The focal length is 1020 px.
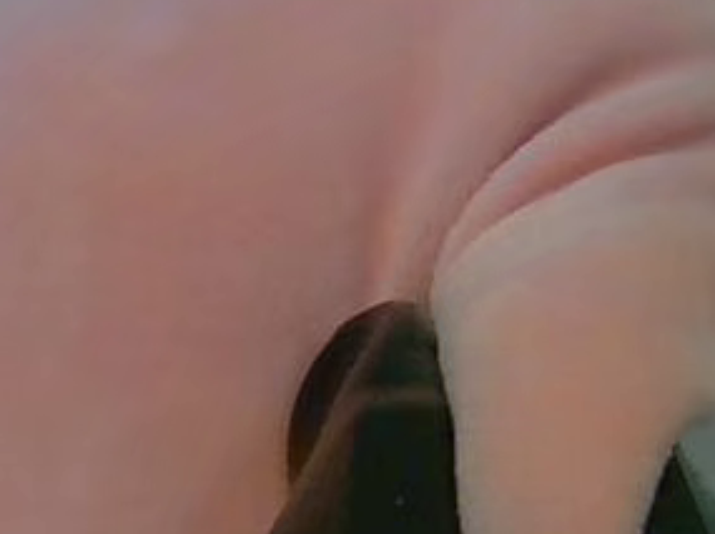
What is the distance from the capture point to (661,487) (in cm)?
6.5

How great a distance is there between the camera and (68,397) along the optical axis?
0.315 ft

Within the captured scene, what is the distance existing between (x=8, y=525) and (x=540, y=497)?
5.0cm

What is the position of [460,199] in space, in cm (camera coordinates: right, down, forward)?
(1.1, -0.7, 10.6)

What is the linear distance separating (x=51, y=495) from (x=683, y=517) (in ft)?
0.180

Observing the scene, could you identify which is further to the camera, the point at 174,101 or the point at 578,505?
the point at 174,101

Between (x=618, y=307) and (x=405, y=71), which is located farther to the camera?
(x=405, y=71)

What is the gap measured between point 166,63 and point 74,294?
1.24 inches

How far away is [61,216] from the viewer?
0.106 metres

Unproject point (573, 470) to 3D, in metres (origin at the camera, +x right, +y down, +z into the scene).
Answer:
(0.013, 0.013, 0.062)

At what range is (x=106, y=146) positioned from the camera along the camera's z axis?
0.112m

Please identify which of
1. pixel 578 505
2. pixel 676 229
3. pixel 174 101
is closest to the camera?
pixel 578 505

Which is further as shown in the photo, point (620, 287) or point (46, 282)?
point (46, 282)

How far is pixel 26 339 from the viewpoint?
98mm

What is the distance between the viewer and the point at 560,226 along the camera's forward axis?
0.292 feet

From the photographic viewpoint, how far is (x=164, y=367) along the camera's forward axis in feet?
0.328

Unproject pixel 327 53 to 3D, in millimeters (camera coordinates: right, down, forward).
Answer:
(-3, -25, 119)

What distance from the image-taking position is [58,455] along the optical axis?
0.304 ft

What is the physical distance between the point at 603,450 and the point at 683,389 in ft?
0.042

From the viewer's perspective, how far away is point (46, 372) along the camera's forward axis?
9.7 centimetres

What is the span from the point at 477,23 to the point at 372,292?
37 millimetres

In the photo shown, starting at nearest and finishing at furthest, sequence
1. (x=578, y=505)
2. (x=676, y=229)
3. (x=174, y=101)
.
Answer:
(x=578, y=505) → (x=676, y=229) → (x=174, y=101)
